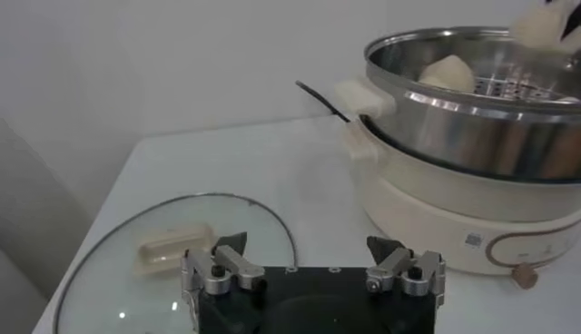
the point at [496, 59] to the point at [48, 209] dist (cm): 97.7
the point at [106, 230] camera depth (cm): 44.3
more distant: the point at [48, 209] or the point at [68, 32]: point at [48, 209]
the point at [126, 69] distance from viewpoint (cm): 59.6
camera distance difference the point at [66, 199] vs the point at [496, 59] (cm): 28.8
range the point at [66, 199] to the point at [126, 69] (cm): 36.9
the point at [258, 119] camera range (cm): 70.8
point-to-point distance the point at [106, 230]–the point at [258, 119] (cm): 39.1
